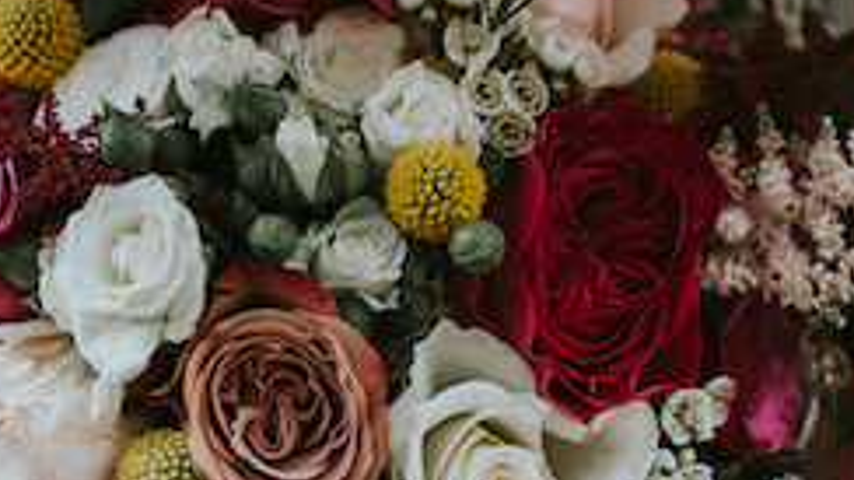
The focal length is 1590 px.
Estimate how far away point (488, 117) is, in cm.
38.2
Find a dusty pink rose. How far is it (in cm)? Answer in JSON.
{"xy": [285, 404], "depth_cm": 35.1}
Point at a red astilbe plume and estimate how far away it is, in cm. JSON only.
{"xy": [848, 54], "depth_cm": 40.7}
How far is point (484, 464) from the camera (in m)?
0.351
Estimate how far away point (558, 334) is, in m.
0.366
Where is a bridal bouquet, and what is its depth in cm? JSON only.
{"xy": [309, 264], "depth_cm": 37.0}
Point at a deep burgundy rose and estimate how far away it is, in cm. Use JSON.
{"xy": [603, 257], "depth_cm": 37.7}
